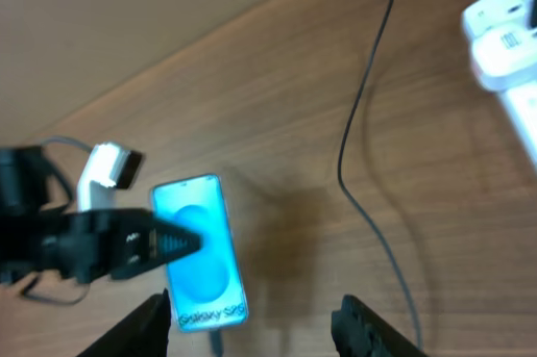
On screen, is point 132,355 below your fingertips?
Yes.
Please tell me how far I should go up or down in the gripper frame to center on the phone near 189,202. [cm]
Down 7.5 cm.
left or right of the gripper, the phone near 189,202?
Left.
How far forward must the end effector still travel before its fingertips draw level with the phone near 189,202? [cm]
21.2 cm.
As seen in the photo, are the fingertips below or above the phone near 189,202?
Below.
